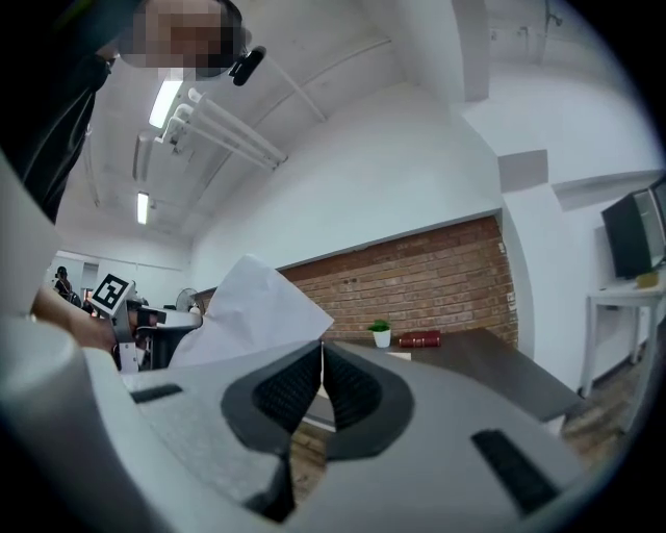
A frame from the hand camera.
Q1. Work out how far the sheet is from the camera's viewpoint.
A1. 25.4 cm

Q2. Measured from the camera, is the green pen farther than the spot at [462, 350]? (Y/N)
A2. not in view

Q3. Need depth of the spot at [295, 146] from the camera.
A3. 169.4 cm

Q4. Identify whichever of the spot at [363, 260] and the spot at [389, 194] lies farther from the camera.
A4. the spot at [363, 260]

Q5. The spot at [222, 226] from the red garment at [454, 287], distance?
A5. no red garment in this image

